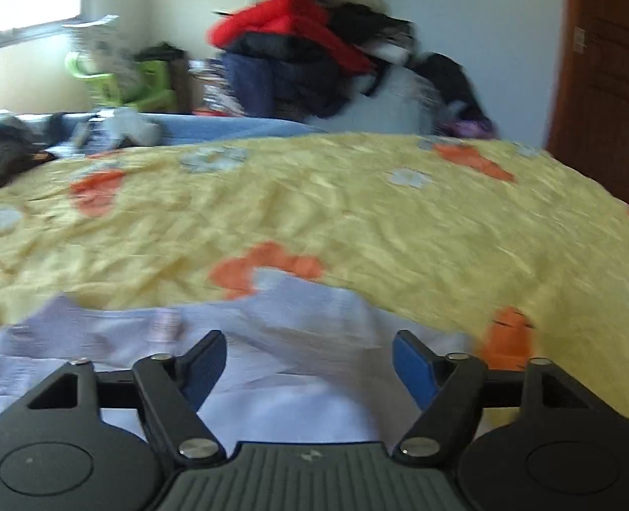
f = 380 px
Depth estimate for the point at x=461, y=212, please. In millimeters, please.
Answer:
About 423 mm.
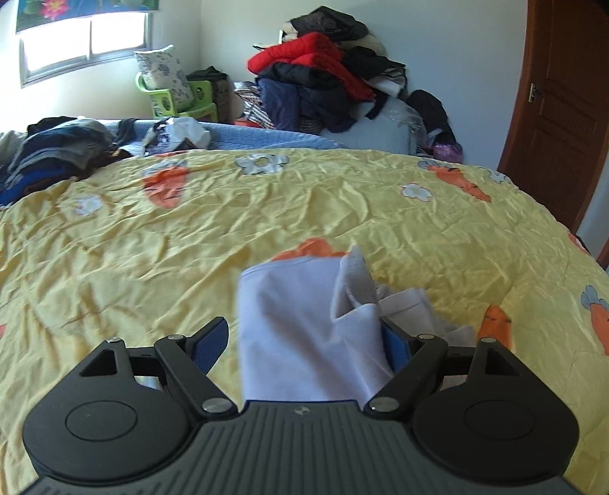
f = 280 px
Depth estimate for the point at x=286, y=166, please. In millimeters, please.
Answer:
About 518 mm.
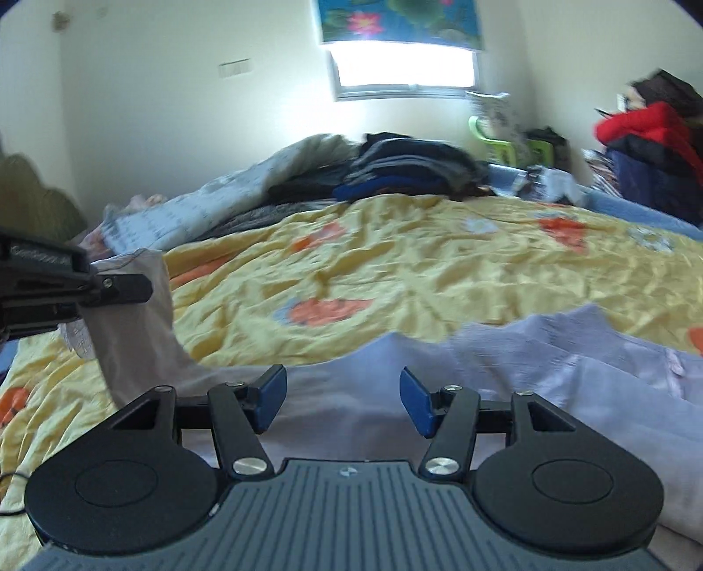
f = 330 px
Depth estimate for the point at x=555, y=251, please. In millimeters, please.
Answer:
About 356 mm.
